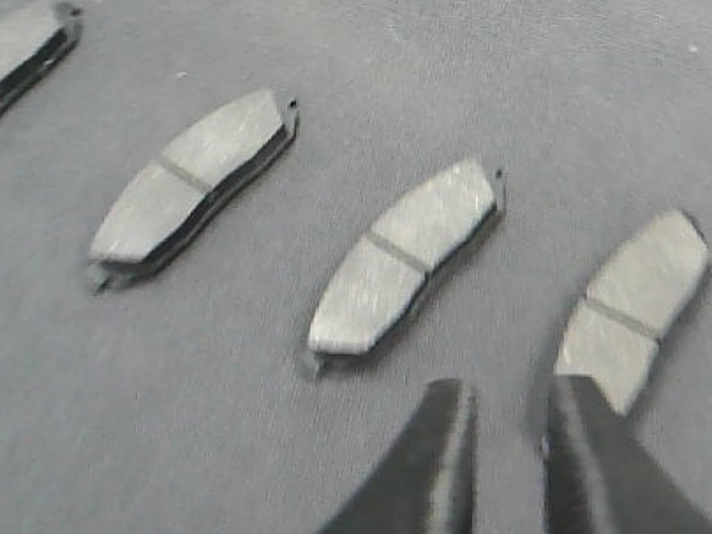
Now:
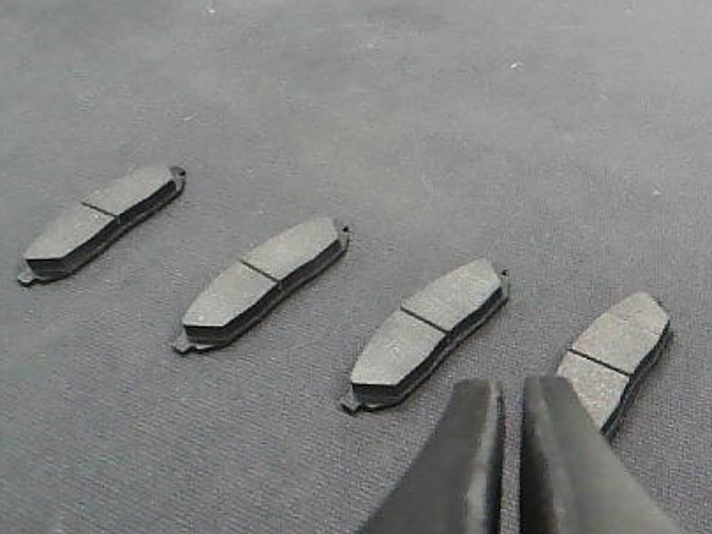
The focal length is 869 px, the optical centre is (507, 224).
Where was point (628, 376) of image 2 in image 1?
[656, 334]
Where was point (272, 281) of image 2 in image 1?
[201, 190]
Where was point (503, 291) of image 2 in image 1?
[497, 205]
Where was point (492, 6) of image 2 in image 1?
out of view
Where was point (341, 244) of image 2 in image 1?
[287, 129]
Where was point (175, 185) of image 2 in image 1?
[66, 36]
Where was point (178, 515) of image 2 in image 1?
[109, 519]
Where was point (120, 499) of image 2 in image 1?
[36, 496]
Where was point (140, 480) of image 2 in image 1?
[58, 470]
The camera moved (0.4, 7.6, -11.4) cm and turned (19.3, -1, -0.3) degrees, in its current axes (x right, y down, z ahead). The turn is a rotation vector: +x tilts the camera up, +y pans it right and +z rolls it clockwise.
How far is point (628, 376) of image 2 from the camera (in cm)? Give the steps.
Same point in image 1: (656, 334)
Lens distortion: small
Corrected for the turn = (656, 334) rotated by (-19.3, 1, 0.3) degrees = (687, 659)
Parallax in y = 659 - 376 = 283 px
Pixels from centre = 659 - 224 = 435 px
Depth = (focal length * move down - pixels from centre * move ahead) / parallax = (869 * 7.6 - 435 * (-11.4)) / 283 = (6604.4 - (-4959)) / 283 = 11563.4 / 283 = 40.9 cm
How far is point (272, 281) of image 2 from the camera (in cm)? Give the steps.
Same point in image 1: (201, 190)
Lens distortion: small
Corrected for the turn = (201, 190) rotated by (-19.3, 1, 0.3) degrees = (204, 488)
Parallax in y = 488 - 281 = 207 px
Pixels from centre = 488 - 224 = 264 px
Depth = (focal length * move down - pixels from centre * move ahead) / parallax = (869 * 7.6 - 264 * (-11.4)) / 207 = (6604.4 - (-3009.6)) / 207 = 9614 / 207 = 46.4 cm
